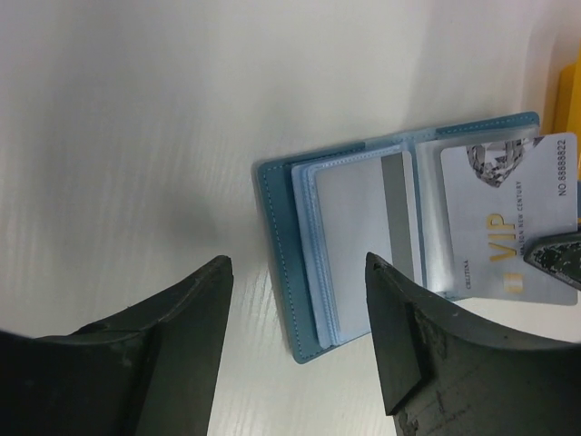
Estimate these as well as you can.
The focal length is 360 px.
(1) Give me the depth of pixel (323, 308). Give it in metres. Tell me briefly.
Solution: Measured from the camera, pixel (323, 308) is 0.179 metres away.
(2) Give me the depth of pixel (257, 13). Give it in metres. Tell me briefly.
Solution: Measured from the camera, pixel (257, 13) is 0.150 metres away.
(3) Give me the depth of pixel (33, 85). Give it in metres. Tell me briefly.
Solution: Measured from the camera, pixel (33, 85) is 0.123 metres away.
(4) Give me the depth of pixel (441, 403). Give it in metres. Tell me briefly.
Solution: Measured from the camera, pixel (441, 403) is 0.069 metres away.
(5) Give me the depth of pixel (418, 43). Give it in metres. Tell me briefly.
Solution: Measured from the camera, pixel (418, 43) is 0.186 metres away.
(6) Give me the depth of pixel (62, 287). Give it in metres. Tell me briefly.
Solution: Measured from the camera, pixel (62, 287) is 0.137 metres away.
